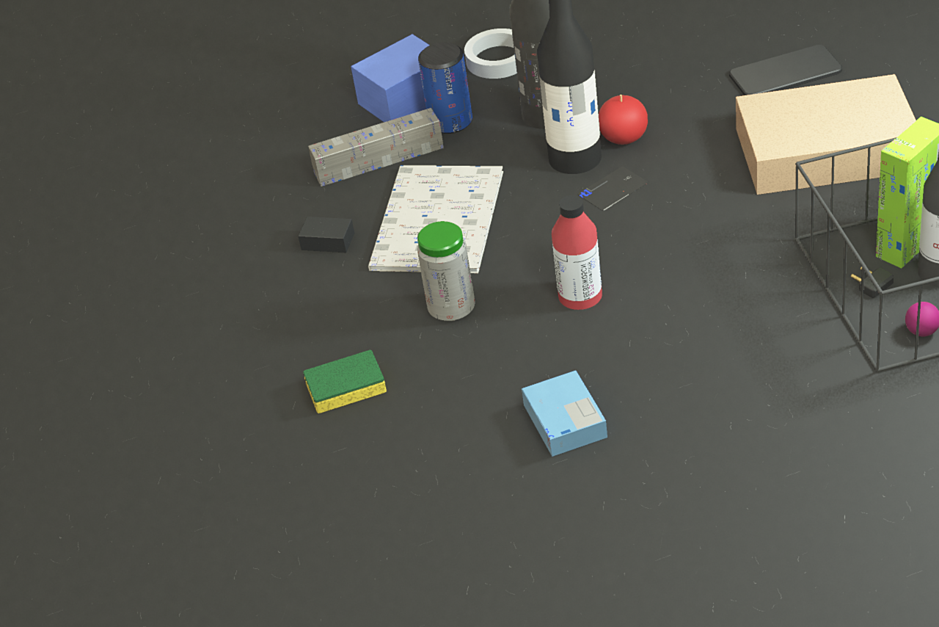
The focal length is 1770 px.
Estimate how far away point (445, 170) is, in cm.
253.8
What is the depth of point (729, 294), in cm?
228.8
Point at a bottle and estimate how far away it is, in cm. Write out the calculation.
Location: (576, 256)
Edge pixels: (554, 254), (598, 250)
Size in pixels = √((598 - 554)² + (254 - 250)²) = 44 px
Real size ≈ 5.6 cm
Depth = focal length · real size / size in pixels = 1770 · 5.6 / 44 = 225.3 cm
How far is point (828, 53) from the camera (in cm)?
264.3
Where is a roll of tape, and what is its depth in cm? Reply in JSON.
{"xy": [486, 43], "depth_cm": 276.7}
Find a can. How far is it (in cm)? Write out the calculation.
Location: (446, 85)
Edge pixels: (438, 42), (451, 133)
Size in pixels = √((451 - 438)² + (133 - 42)²) = 92 px
Real size ≈ 13.4 cm
Depth = focal length · real size / size in pixels = 1770 · 13.4 / 92 = 257.8 cm
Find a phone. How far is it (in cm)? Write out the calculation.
Location: (786, 70)
Edge pixels: (736, 85), (834, 57)
Size in pixels = √((834 - 736)² + (85 - 57)²) = 102 px
Real size ≈ 15.5 cm
Depth = focal length · real size / size in pixels = 1770 · 15.5 / 102 = 269.0 cm
